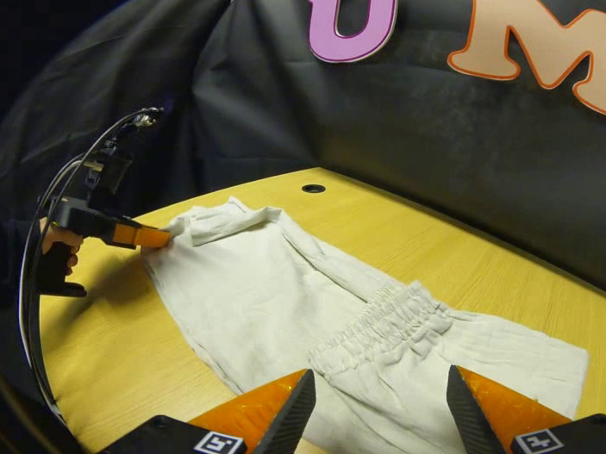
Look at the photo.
depth from camera for pixel <213, 144>
Report lengths in cm. Just the number.
95.3
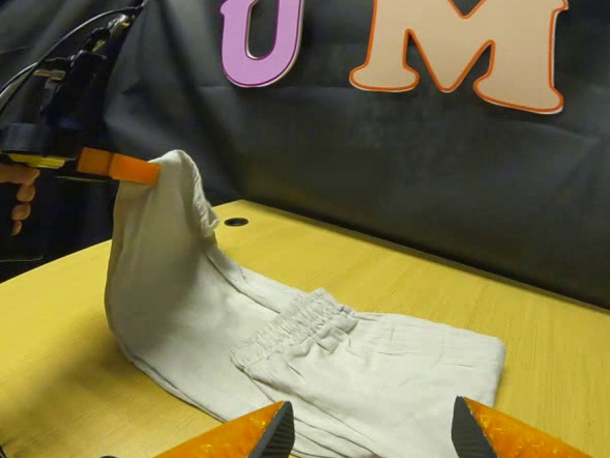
depth from camera for the gathered elastic waistband near <288, 319>
Report lengths in cm. Just the number.
33.8
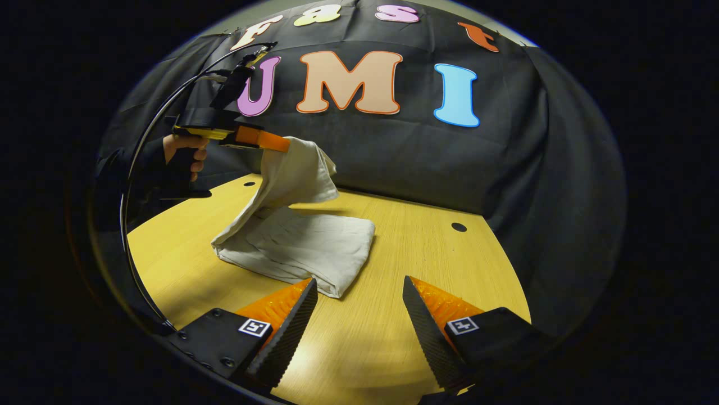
depth from camera for the wooden table near <426, 247>
Report lengths in cm. Just the number.
41.8
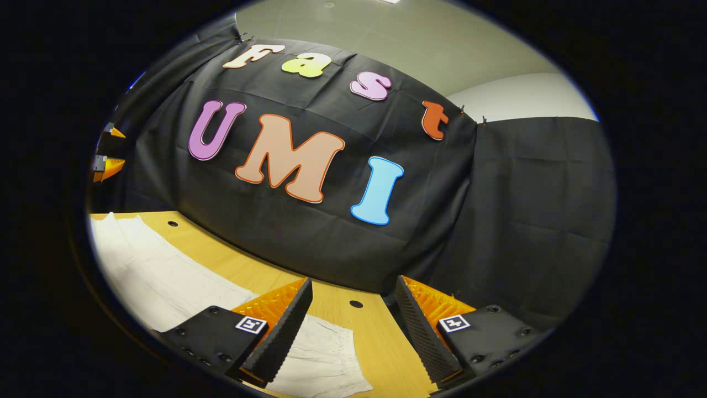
depth from camera for the table near <342, 310>
Report lengths in cm. Just the number.
47.9
